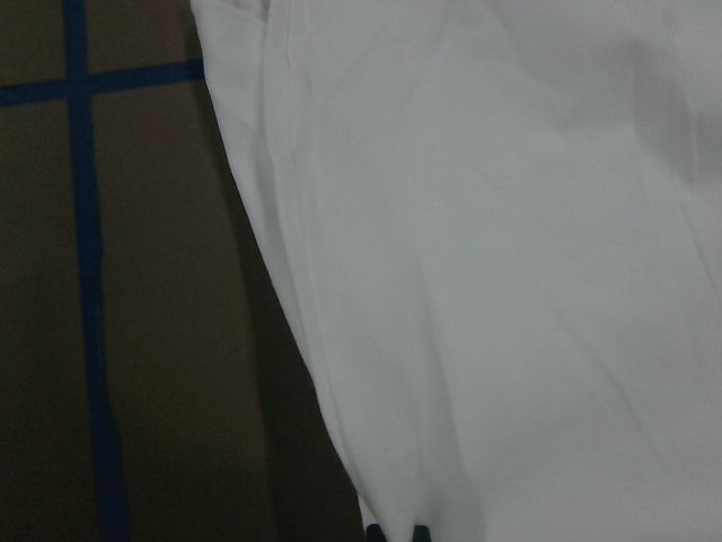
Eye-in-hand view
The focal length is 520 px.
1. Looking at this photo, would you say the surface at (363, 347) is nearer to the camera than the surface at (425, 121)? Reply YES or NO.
YES
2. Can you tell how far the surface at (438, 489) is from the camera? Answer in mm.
180 millimetres
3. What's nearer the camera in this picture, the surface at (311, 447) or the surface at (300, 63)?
the surface at (311, 447)
